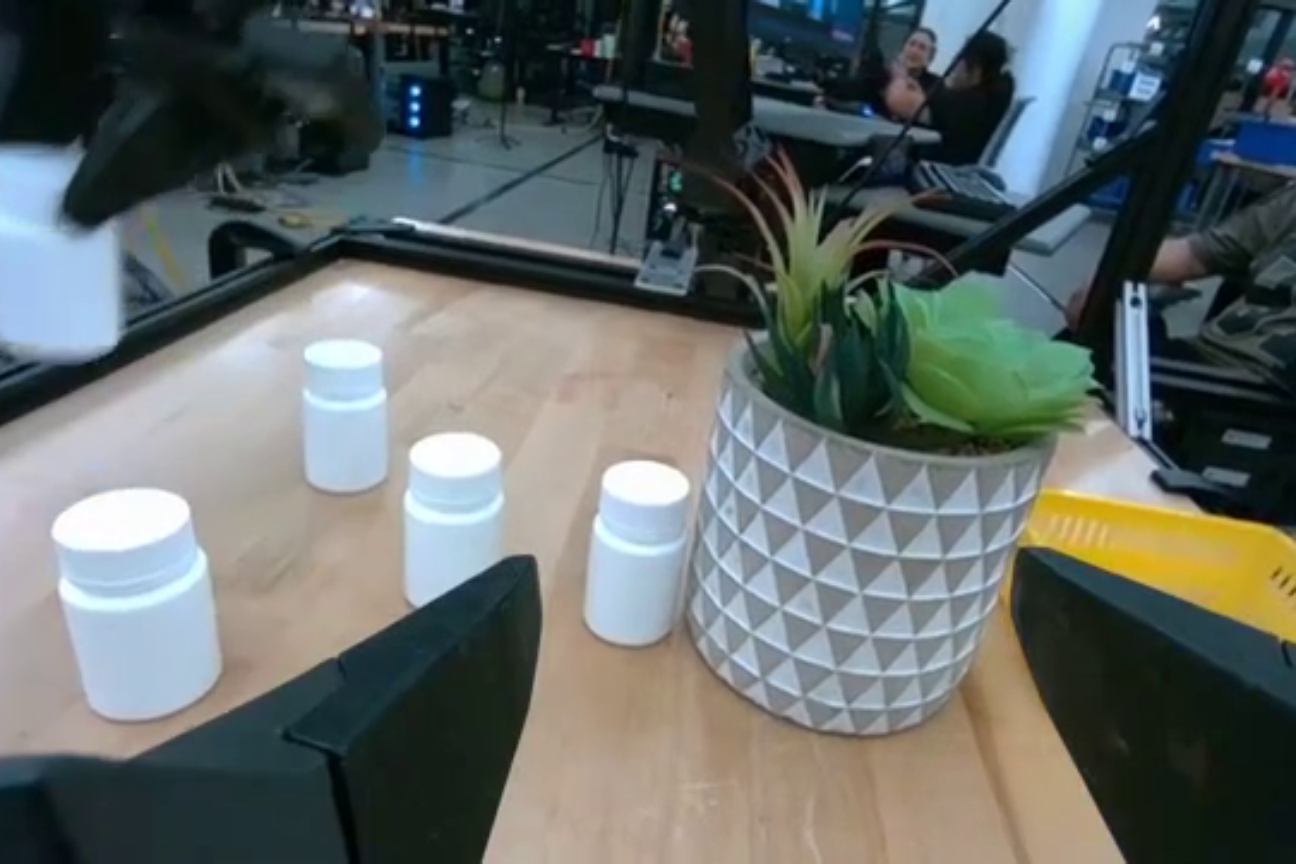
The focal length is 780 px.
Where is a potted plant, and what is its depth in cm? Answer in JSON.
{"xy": [898, 399], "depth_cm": 25.4}
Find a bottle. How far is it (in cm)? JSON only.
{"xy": [135, 586], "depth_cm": 23.9}
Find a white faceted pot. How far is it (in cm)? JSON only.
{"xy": [855, 536], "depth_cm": 26.4}
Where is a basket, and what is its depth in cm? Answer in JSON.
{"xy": [1230, 565], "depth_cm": 39.3}
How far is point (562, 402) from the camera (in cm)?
53.4
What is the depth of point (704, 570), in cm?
31.8
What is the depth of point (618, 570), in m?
0.314
